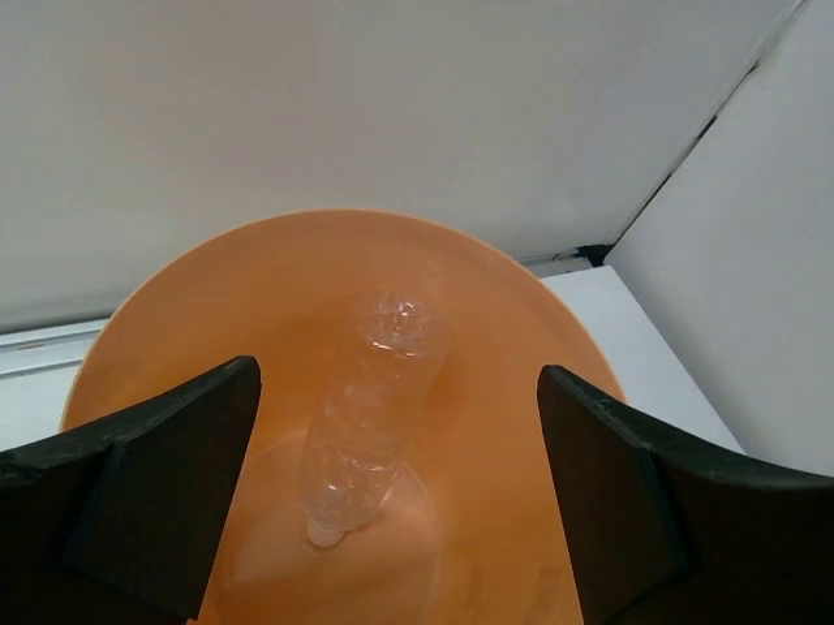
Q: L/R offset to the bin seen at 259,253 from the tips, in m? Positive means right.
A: -0.083
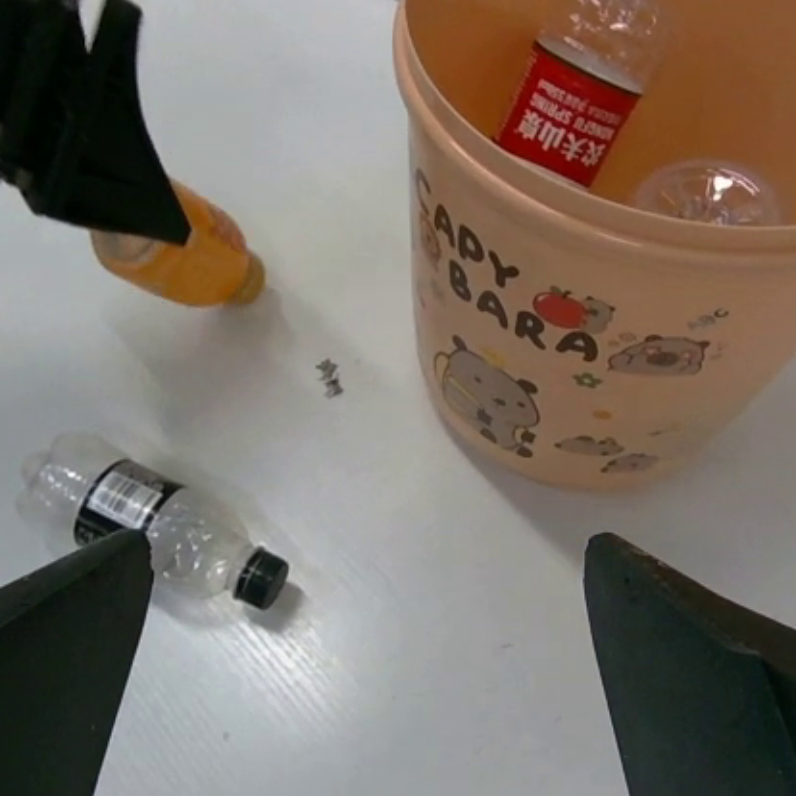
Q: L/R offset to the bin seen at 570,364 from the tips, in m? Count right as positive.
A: 0.082
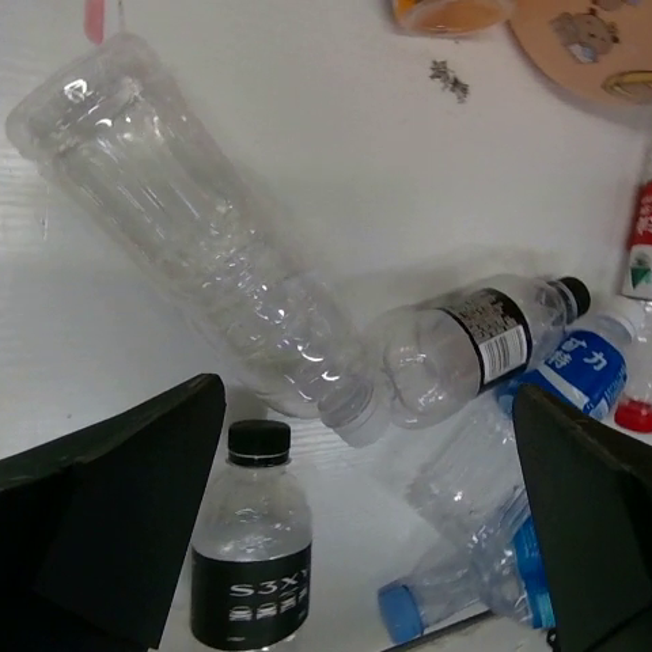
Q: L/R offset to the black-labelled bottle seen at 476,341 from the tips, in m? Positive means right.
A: 0.053
